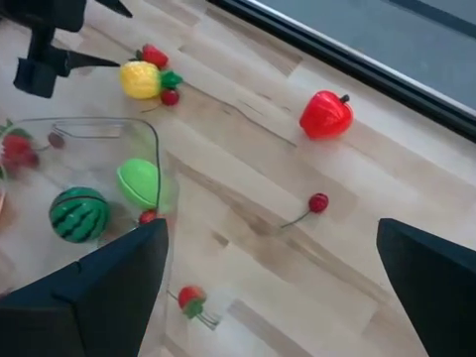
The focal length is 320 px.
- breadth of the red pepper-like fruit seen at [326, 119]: 5.8cm
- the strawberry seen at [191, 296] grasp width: 3.3cm
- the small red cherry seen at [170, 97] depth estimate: 43.3cm
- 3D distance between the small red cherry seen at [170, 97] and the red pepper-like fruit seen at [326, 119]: 20.9cm
